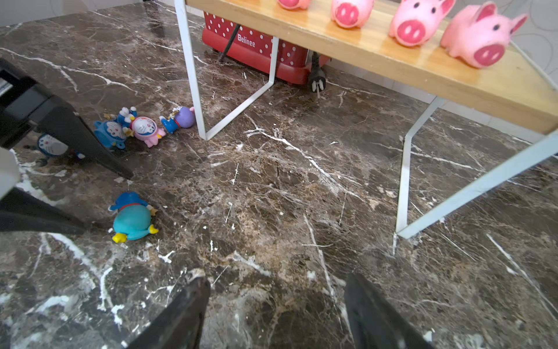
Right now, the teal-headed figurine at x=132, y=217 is 6.3 in from the gripper tips.
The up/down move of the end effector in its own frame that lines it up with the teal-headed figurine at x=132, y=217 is 1.1 in down.
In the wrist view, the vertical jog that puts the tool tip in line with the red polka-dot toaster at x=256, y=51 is 4.6 in up.
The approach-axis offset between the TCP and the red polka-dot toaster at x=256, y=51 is 15.4 in.
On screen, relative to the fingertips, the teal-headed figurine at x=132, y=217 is higher.
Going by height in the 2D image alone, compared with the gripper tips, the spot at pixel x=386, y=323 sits lower.
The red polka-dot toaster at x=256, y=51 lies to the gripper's left.
